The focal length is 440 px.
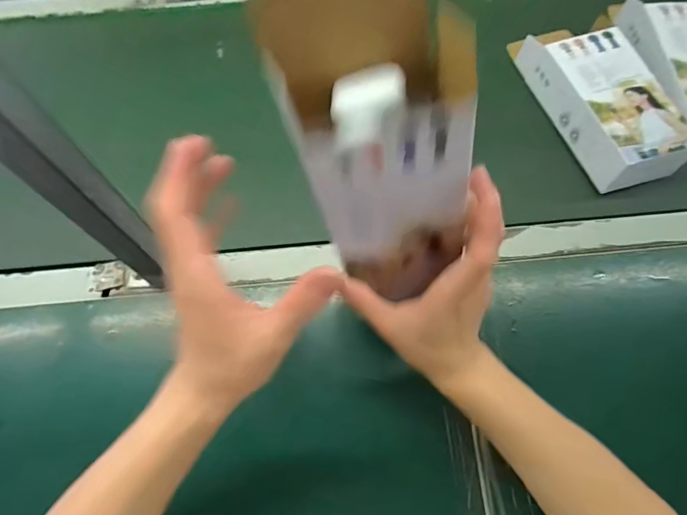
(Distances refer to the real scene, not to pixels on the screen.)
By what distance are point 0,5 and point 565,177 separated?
0.844 meters

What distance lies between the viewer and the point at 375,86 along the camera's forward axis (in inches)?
10.56

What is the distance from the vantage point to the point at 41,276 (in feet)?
1.641

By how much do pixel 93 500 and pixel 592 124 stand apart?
0.577m

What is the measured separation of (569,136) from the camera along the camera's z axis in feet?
1.721

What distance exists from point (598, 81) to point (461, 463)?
45.0 cm

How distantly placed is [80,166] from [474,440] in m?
0.403

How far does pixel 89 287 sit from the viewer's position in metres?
0.487

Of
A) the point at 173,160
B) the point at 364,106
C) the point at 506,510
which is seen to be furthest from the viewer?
the point at 506,510

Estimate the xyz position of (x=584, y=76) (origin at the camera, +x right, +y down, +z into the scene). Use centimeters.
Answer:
(28.2, -20.9, 50.8)

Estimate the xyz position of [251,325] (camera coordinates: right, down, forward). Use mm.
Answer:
(-52, 39, 251)

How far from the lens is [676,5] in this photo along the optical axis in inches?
21.69

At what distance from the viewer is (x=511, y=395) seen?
13.03 inches

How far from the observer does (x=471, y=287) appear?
301 millimetres

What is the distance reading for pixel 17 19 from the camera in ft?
2.179

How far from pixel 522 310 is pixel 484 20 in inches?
16.79

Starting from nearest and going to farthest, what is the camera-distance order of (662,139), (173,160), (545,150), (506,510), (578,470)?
(173,160) < (578,470) < (506,510) < (662,139) < (545,150)

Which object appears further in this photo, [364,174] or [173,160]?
[364,174]

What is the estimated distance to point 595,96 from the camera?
49.7cm

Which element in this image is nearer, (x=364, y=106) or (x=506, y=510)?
(x=364, y=106)

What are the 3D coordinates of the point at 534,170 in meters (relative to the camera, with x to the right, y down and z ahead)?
(0.247, -0.111, 0.561)

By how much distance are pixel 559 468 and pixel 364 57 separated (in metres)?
0.335

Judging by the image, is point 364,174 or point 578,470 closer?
point 364,174
